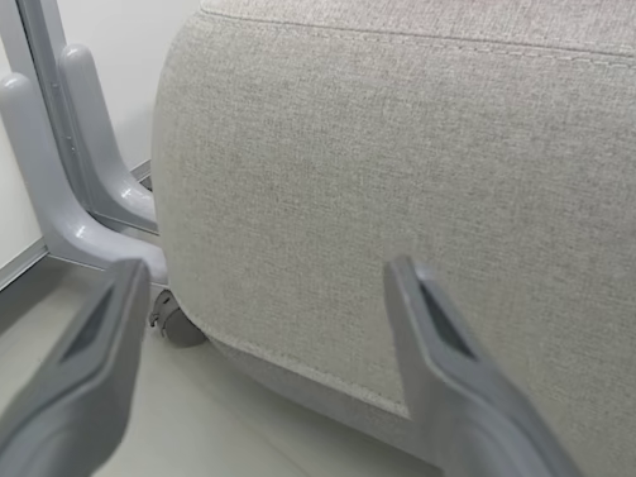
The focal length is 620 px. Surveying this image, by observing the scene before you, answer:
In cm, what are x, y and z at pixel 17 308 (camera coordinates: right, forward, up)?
(-33.2, 66.6, -7.7)

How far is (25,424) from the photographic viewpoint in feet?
0.239

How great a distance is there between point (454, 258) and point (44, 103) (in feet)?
1.538

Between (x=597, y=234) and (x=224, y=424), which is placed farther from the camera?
(x=224, y=424)

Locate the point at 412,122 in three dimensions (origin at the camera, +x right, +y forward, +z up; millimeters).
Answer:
(44, 292, 55)

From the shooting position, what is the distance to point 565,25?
0.268 meters

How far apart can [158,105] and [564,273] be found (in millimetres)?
265

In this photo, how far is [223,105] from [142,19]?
410 mm

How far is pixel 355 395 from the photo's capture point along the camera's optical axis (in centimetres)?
40.0

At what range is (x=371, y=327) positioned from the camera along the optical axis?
35.9cm

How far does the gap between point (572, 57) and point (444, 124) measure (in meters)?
0.058

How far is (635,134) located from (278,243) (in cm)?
19.2

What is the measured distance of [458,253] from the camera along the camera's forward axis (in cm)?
30.3

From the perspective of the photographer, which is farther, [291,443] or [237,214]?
[291,443]

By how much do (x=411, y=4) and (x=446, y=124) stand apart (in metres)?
0.067

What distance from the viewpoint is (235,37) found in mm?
346

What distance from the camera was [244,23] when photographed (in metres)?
0.346

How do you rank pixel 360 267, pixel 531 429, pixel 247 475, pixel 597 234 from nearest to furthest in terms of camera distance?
pixel 531 429 → pixel 597 234 → pixel 360 267 → pixel 247 475

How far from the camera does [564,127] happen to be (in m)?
0.262

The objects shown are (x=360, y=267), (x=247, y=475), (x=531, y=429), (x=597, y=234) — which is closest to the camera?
(x=531, y=429)

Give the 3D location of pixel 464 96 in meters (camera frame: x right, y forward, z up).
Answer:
(0.065, 0.279, 0.064)

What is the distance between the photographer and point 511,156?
27.4 cm

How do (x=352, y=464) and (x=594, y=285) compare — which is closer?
(x=594, y=285)
